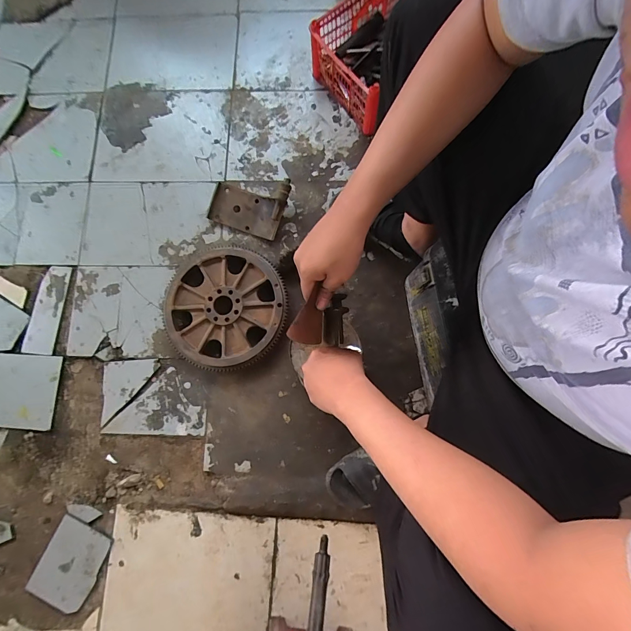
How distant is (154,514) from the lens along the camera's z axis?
793 millimetres

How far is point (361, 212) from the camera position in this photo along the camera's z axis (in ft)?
1.279

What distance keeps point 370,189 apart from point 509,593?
1.275 feet

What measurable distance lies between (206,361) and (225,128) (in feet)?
2.121

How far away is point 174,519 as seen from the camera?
0.793 meters

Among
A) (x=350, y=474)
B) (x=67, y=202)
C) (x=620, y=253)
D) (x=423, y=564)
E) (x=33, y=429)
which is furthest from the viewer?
(x=67, y=202)

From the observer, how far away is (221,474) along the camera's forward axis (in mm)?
800

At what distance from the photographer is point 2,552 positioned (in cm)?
77.0

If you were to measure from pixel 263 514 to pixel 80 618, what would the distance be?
0.458 meters

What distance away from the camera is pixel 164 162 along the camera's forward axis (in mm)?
907

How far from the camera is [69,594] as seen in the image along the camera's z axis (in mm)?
751

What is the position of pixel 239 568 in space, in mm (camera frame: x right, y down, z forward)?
(-177, 590, 773)

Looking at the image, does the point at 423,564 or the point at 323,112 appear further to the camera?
the point at 323,112

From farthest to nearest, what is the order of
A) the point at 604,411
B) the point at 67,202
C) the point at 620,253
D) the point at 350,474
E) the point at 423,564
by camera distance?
1. the point at 67,202
2. the point at 350,474
3. the point at 423,564
4. the point at 604,411
5. the point at 620,253

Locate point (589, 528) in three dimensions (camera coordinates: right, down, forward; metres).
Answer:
(0.202, 0.156, 0.244)

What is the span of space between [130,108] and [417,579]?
1.212 m

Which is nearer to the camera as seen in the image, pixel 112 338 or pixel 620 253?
pixel 620 253

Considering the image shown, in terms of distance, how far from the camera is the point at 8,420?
0.820 m

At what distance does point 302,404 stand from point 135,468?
1.427 feet

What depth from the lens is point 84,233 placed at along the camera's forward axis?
0.891m

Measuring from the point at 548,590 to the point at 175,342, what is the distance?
0.779 metres

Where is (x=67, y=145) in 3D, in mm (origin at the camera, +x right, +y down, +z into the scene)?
(-685, -470, 915)

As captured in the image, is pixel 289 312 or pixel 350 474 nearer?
pixel 350 474
